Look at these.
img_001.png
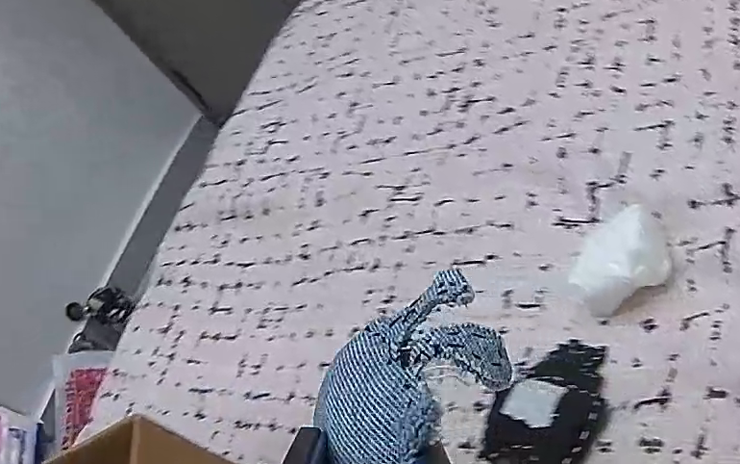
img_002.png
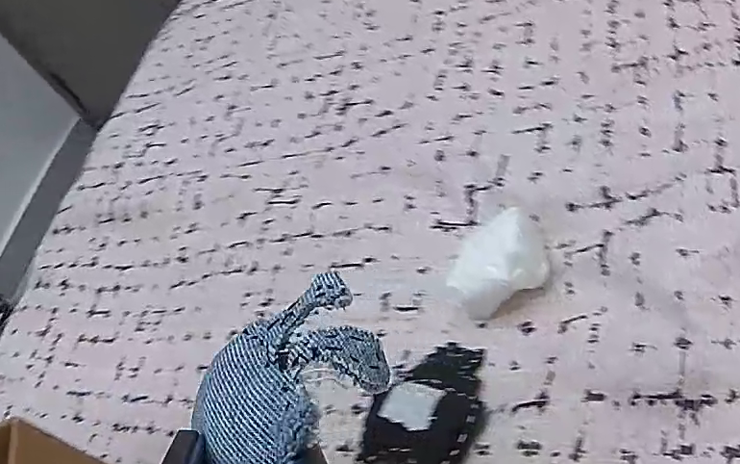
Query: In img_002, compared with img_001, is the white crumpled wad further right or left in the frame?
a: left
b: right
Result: a
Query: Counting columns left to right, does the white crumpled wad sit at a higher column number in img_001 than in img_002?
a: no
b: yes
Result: b
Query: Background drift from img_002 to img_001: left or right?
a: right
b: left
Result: a
